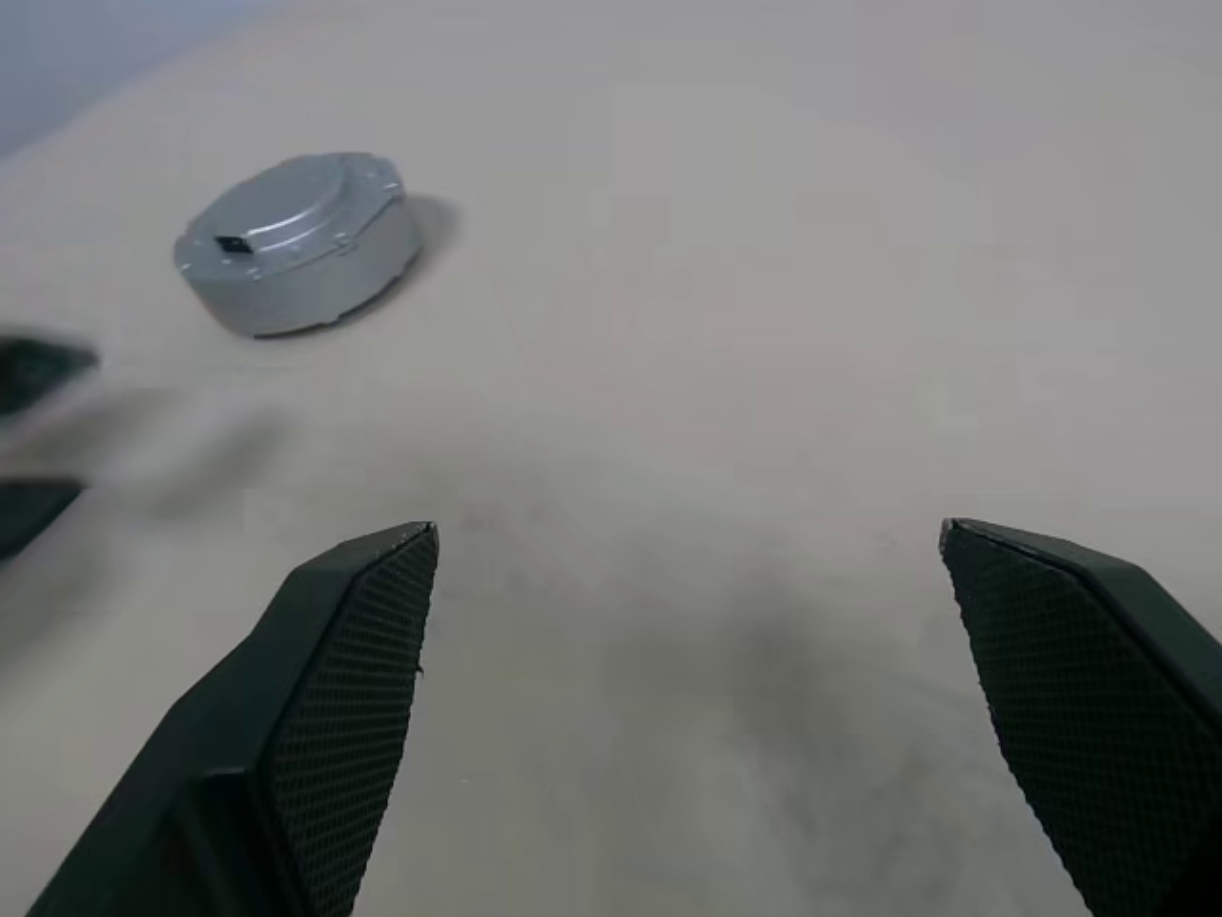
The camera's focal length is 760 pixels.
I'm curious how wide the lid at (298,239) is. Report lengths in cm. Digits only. 8.9
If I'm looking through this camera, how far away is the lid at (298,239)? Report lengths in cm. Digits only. 28.5
